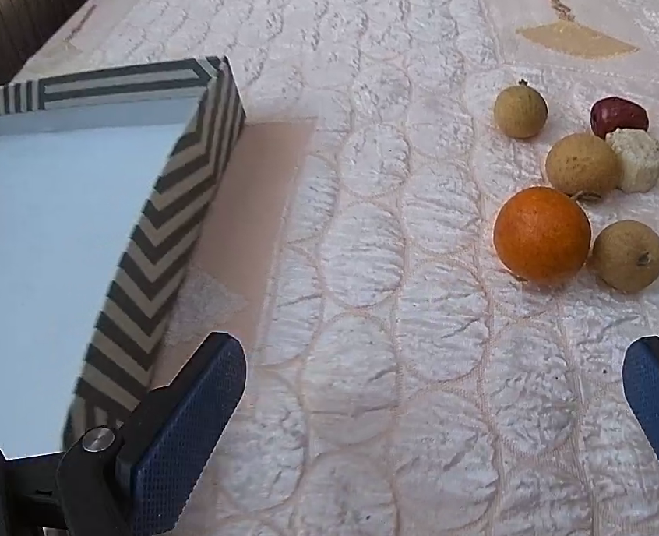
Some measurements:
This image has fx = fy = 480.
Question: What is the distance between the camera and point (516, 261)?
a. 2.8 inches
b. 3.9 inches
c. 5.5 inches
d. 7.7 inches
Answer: c

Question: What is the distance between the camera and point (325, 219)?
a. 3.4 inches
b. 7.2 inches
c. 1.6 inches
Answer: b

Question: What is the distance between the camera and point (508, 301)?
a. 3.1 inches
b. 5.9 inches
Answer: b

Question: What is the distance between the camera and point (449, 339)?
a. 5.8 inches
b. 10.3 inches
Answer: a

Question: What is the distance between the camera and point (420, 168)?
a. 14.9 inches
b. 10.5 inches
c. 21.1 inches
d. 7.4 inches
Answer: d

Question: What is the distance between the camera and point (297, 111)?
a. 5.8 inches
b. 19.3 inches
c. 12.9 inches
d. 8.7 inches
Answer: d

